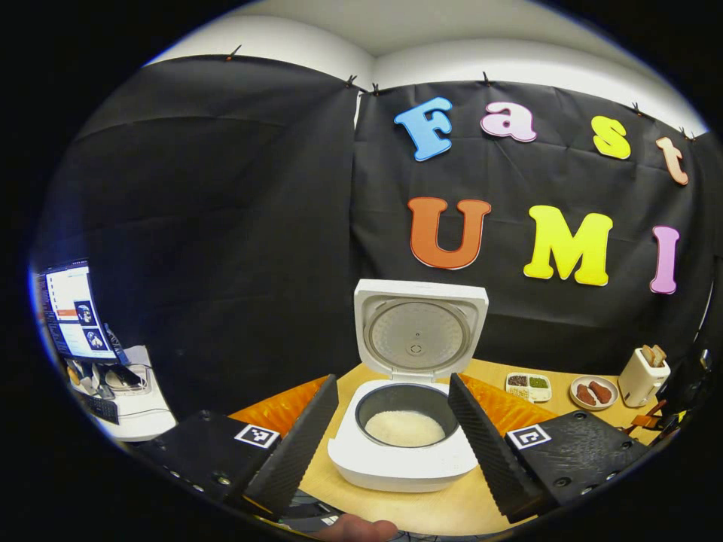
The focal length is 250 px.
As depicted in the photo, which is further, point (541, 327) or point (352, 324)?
point (352, 324)

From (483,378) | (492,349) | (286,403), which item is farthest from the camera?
(492,349)

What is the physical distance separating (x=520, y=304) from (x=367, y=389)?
2.011ft

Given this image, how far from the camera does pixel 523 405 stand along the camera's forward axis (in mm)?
81

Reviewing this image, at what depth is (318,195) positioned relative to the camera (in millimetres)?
886

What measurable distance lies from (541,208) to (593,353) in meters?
0.665

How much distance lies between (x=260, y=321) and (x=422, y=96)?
4.110 feet

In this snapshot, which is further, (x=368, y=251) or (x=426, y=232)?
(x=368, y=251)

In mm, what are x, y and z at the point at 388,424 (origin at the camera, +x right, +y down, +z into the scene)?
(39, 349, 388)

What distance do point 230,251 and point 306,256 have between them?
0.953 feet

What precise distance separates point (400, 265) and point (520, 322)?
1.692 feet

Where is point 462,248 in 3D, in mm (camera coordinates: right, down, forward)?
(350, -93, 783)

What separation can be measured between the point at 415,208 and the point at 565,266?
0.602m

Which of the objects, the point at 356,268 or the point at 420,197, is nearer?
the point at 420,197

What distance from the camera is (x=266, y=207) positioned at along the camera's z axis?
2.535ft

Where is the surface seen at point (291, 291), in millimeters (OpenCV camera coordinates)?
(-264, 86, 873)

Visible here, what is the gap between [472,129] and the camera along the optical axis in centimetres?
69.5

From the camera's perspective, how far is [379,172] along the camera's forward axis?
3.033 ft

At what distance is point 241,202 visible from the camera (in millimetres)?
712

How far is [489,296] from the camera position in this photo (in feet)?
2.435

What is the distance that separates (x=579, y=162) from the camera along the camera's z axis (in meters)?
0.497

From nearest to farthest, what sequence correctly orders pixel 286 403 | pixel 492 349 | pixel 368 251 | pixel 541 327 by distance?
pixel 286 403
pixel 541 327
pixel 492 349
pixel 368 251

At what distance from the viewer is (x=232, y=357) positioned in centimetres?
74.0
